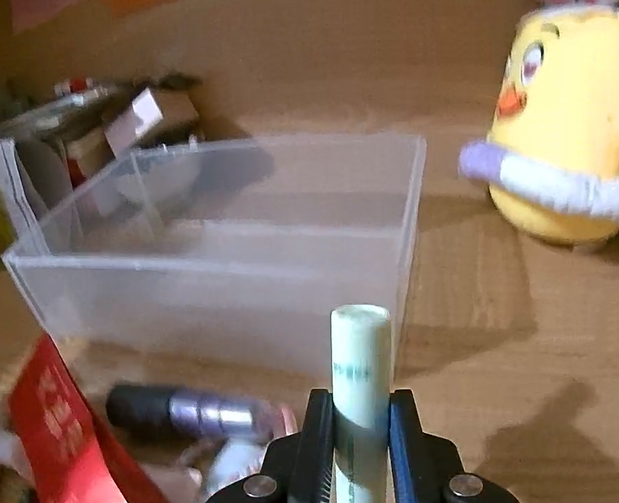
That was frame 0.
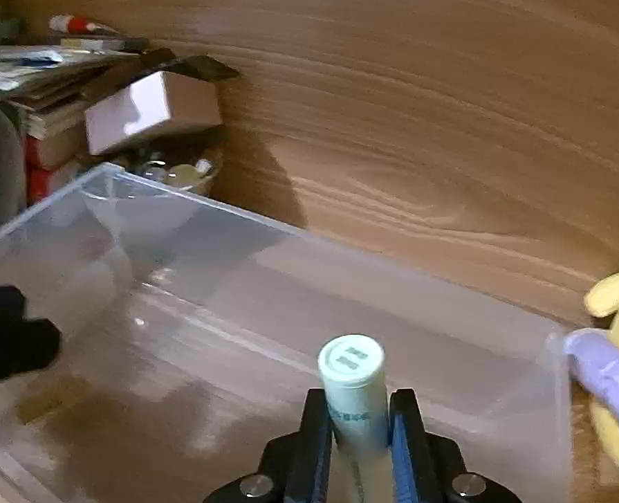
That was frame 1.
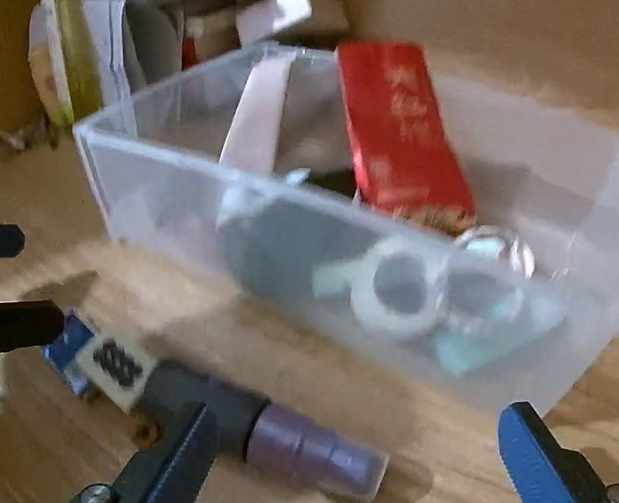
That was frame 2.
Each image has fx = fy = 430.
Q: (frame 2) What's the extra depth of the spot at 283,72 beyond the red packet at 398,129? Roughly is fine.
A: 0.05 m
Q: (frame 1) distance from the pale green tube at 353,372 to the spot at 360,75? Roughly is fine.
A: 0.22 m
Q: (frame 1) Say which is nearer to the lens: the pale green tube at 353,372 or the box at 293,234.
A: the pale green tube
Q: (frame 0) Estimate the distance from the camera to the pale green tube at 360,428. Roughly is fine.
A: 0.10 m
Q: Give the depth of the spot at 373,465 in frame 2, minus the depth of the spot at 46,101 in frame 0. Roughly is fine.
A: -0.36 m
